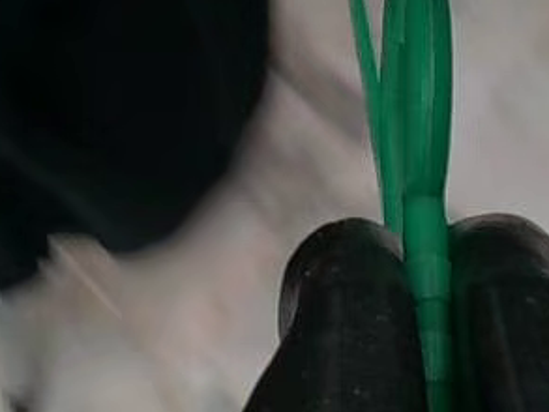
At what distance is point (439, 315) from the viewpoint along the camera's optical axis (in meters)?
0.08

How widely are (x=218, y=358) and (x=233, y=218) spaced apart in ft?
0.55

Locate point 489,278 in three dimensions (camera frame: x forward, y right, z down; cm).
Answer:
(7.2, 2.1, 0.7)

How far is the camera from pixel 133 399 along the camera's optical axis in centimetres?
80.7

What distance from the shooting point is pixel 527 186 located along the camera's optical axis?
822mm

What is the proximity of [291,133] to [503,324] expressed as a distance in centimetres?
87.3

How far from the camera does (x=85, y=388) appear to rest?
0.83 metres

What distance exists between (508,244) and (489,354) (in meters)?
0.02

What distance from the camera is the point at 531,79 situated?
89.4 cm

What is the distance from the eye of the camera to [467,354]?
0.223 ft

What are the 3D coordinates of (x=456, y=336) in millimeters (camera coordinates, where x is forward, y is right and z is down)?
(74, 18, 13)

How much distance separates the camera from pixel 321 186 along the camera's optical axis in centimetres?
88.0

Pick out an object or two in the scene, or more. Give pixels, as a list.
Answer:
- green hanger [409,36]

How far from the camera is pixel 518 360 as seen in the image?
6.2 cm

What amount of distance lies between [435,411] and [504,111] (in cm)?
85.8
